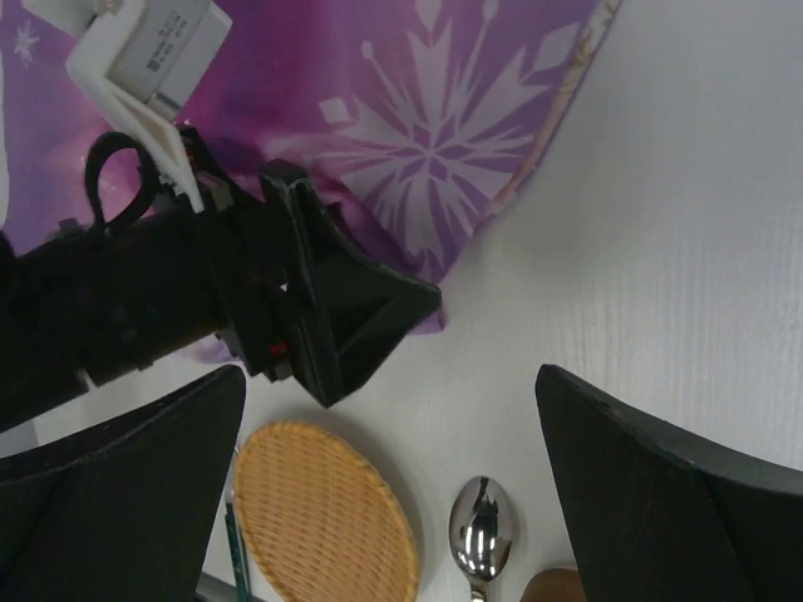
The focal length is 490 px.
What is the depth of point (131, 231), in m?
0.186
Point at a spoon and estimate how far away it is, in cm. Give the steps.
Location: (481, 521)
Endpoints: (449, 539), (511, 539)
Span in the image = 511 - 449 = 62 px
True span ≈ 4.0 cm
Depth = focal length * true span / span in the image = 490 * 4.0 / 62 = 31.6 cm
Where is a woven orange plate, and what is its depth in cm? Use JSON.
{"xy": [328, 533], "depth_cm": 38.6}
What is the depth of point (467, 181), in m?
0.271
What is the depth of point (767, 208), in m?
0.206
